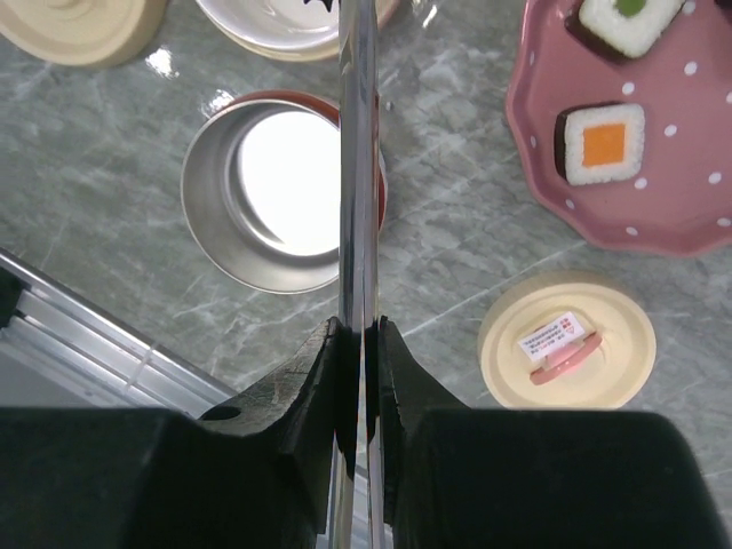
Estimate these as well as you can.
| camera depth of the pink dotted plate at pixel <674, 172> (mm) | 263 |
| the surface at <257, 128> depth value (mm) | 279 |
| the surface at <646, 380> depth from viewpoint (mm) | 330 |
